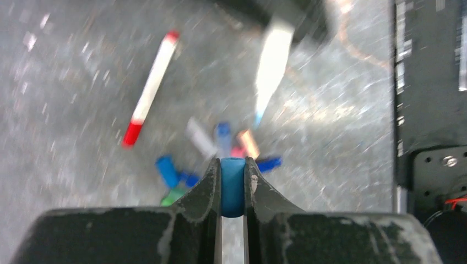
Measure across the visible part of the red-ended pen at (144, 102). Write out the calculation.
Real size ≈ 12.8 cm
Edge pixels: (127, 147), (174, 30)
Size in the image = √((174 - 127)² + (147 - 30)²) = 126 px
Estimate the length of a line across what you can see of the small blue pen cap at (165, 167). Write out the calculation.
Real size ≈ 3.5 cm
Edge pixels: (160, 157), (175, 186)
Size in the image = √((175 - 160)² + (186 - 157)²) = 33 px
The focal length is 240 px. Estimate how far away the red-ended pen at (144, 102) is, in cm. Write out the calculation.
Distance from the camera = focal length · real size / size in the image = 240 · 12.8 / 126 = 24.4 cm
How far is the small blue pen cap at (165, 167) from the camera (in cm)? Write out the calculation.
Distance from the camera = focal length · real size / size in the image = 240 · 3.5 / 33 = 25.5 cm
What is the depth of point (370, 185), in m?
0.27
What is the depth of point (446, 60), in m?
0.24
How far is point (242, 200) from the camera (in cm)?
8.3
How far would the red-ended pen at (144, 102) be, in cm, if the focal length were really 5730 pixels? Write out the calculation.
Distance from the camera = focal length · real size / size in the image = 5730 · 12.8 / 126 = 582.1 cm
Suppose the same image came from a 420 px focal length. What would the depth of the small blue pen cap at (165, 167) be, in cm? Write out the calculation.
Distance from the camera = focal length · real size / size in the image = 420 · 3.5 / 33 = 44.5 cm
